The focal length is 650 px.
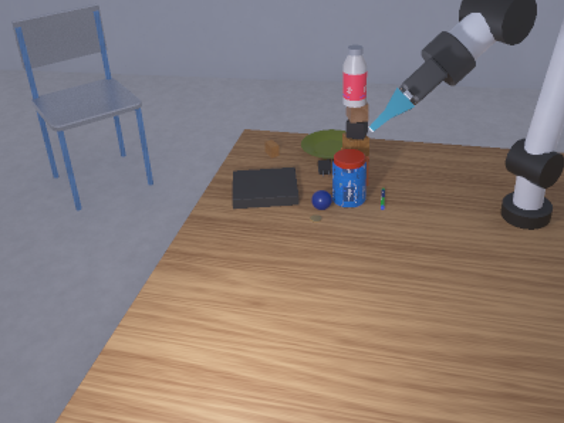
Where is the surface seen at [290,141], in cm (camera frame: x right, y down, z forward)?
(2.2, -17.9, 162.9)

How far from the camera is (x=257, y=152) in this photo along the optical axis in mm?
1587

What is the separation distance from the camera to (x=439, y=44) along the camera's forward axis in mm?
903

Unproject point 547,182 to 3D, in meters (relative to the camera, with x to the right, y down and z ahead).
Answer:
(0.500, -0.057, 1.227)

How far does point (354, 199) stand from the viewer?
135.0 centimetres

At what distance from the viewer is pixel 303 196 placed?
1.414 meters

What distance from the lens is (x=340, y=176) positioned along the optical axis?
1326 millimetres

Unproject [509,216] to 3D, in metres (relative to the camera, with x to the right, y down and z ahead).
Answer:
(0.448, 0.008, 1.287)

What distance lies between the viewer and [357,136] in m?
1.370

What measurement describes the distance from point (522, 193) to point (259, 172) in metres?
0.555

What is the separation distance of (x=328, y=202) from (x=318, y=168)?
0.161 m

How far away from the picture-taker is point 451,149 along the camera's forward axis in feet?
5.107

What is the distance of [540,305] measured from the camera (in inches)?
43.49

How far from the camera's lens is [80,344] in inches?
94.65
